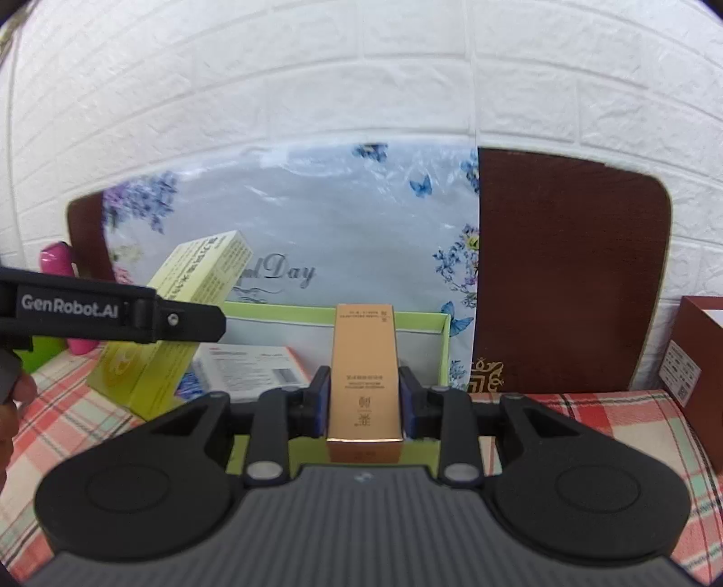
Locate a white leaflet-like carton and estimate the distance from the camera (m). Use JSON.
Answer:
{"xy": [253, 361], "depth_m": 0.309}

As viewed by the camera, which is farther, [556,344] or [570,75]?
[556,344]

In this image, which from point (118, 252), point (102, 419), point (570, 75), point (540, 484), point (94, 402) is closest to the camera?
point (540, 484)

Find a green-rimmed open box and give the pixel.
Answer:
(329, 316)

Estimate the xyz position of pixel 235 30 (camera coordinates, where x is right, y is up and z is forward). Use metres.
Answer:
(-0.139, 0.289, 0.266)

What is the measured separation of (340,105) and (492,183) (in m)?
0.16

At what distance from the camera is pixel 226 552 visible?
0.113 feet

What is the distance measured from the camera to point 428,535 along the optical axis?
0.04 meters

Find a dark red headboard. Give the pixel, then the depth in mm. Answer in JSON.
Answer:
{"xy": [569, 270], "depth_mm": 269}

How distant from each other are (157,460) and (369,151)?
0.910ft

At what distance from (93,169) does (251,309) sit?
0.37 metres

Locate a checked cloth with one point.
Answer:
(587, 420)

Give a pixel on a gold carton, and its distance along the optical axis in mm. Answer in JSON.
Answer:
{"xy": [363, 370], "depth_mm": 133}

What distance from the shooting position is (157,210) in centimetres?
34.4

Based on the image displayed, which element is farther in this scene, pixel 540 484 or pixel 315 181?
pixel 315 181

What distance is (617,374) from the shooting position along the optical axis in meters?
0.29

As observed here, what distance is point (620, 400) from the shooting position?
270mm

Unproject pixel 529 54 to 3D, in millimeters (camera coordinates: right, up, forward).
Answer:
(154, 218, 222)

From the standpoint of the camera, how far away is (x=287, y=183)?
30.1cm

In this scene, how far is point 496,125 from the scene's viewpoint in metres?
0.26

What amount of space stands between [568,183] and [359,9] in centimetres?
25.4

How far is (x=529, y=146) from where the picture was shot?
0.26m
